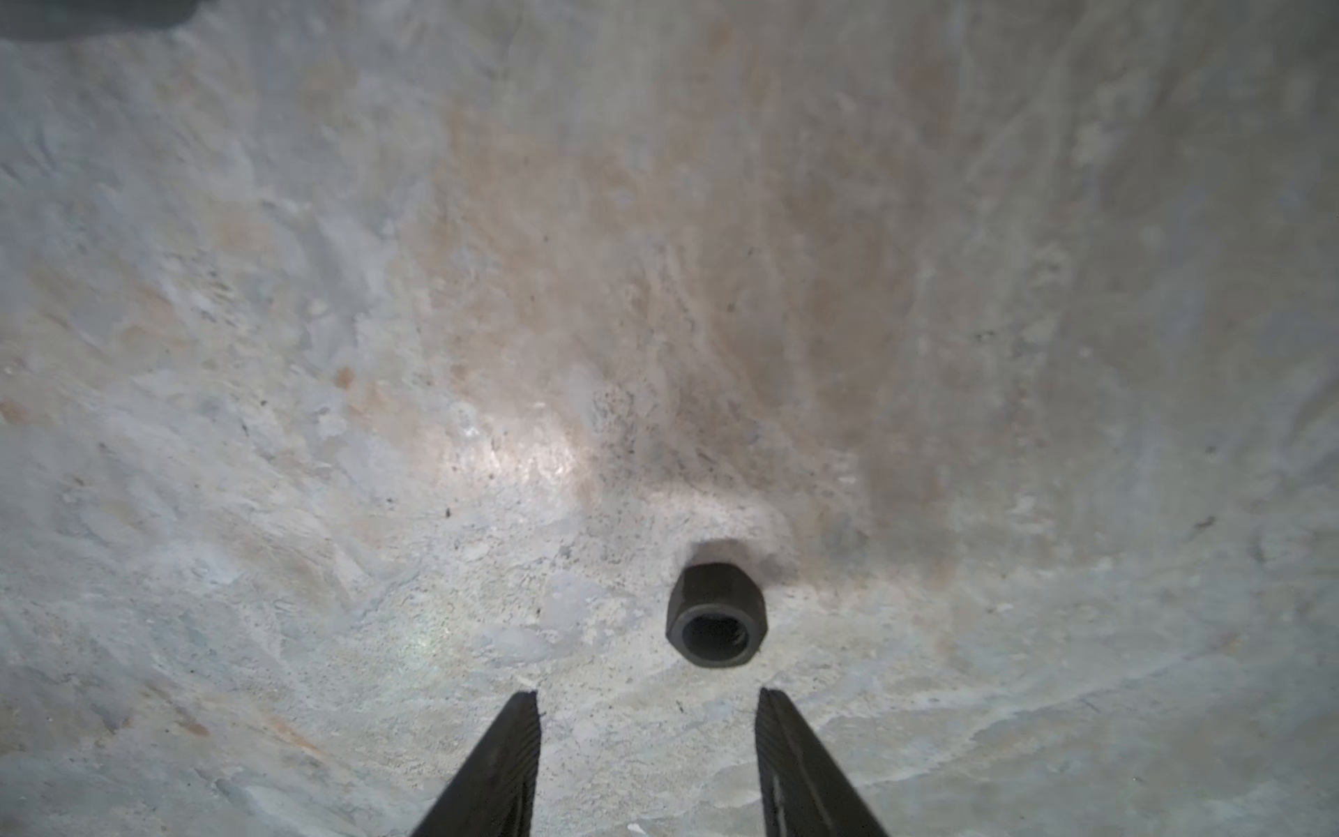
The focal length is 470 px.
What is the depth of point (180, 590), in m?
0.140
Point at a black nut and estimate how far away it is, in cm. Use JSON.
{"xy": [718, 612], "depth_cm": 10.2}
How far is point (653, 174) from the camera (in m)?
0.076
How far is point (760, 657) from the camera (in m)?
0.124
